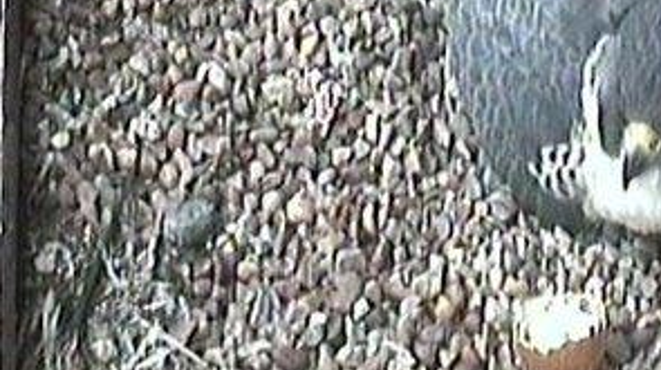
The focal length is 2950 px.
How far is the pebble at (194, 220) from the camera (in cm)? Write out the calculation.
Edge pixels: (164, 222), (218, 222)
Physical span ≈ 2.5 cm
Span in pixels = 218 - 164 = 54 px
Depth = focal length * physical span / span in pixels = 2950 * 2.5 / 54 = 136.6 cm
